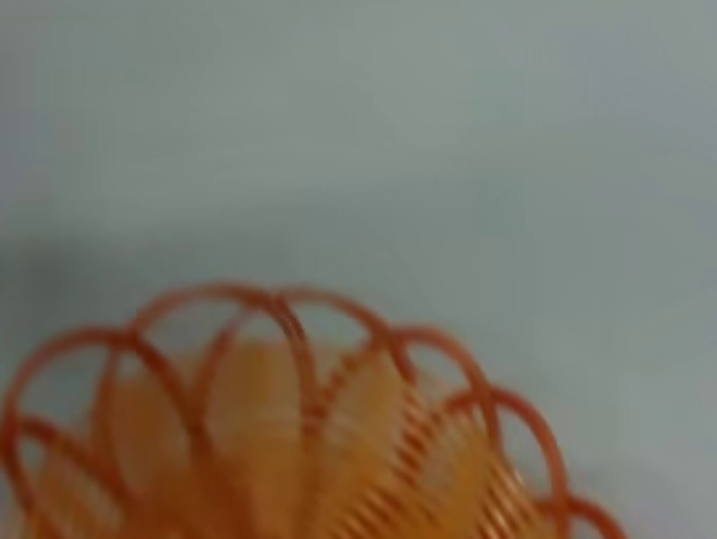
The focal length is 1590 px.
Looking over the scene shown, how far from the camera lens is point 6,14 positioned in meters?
0.504

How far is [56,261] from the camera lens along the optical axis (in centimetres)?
42.7

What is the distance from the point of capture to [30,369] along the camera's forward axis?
383 millimetres

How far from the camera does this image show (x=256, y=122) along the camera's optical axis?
1.511ft

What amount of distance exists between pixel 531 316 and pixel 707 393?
48 mm

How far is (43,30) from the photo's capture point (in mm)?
497

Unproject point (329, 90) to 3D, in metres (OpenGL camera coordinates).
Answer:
(-0.008, 0.052, -0.468)

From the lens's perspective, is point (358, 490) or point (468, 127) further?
point (468, 127)

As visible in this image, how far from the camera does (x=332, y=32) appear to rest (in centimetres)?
48.6

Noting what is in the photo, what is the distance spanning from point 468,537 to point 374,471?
2.8cm

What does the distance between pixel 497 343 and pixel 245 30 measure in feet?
0.485

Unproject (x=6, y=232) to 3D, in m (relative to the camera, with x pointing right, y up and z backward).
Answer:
(-0.097, 0.010, -0.435)

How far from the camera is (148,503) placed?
346mm

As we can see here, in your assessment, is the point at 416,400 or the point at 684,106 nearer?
the point at 416,400

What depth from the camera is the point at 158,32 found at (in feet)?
1.614

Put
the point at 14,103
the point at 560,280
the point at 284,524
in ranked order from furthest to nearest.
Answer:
the point at 14,103 > the point at 560,280 > the point at 284,524

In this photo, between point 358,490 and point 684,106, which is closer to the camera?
point 358,490

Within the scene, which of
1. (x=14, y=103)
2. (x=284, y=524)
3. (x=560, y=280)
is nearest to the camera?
(x=284, y=524)

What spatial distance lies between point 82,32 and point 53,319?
4.69 inches

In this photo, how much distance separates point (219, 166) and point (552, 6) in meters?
0.117

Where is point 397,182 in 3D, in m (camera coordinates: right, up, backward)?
(0.011, 0.024, -0.439)

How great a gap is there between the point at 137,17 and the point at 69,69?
0.099 feet

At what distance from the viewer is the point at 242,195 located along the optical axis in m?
0.439
